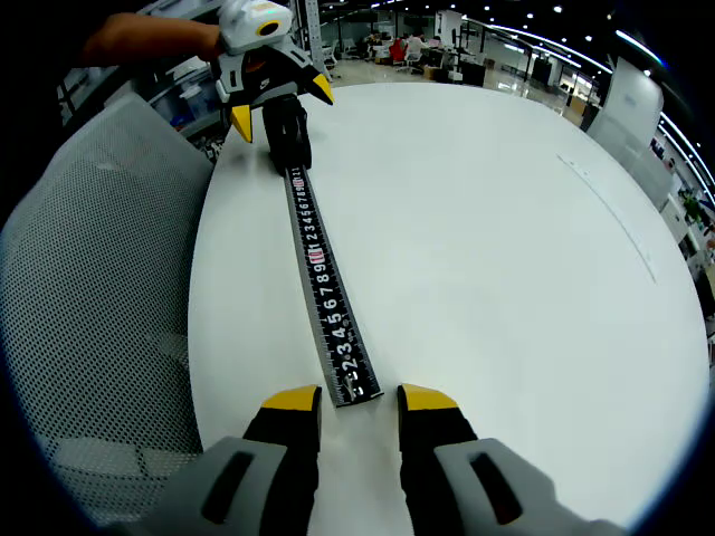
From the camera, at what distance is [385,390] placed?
127 mm

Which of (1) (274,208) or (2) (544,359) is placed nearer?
(2) (544,359)

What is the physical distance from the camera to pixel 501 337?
0.451ft

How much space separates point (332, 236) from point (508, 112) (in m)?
0.593

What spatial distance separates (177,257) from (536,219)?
1.281ft

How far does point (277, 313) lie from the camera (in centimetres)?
15.5

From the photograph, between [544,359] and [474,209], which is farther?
[474,209]

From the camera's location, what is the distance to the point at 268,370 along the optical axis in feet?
0.441

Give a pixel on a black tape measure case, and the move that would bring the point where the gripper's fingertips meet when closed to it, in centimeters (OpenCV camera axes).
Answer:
(288, 127), offset (-8.1, -21.8, 8.0)

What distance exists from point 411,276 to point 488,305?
2.39 inches

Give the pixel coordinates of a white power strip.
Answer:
(603, 207)

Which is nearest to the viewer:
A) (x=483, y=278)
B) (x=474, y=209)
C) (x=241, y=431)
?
(x=241, y=431)

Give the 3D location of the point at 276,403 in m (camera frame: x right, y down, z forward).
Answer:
(-0.037, 0.056, 0.088)

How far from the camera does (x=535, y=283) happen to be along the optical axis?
15.7 centimetres

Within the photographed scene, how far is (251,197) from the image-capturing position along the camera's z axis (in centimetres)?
22.7

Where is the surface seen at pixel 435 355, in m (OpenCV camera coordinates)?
(0.045, 0.049, 0.135)

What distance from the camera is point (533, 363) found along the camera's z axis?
0.125 m

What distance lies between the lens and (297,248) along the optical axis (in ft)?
0.594

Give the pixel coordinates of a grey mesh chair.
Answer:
[89, 279]

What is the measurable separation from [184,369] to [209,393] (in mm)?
50
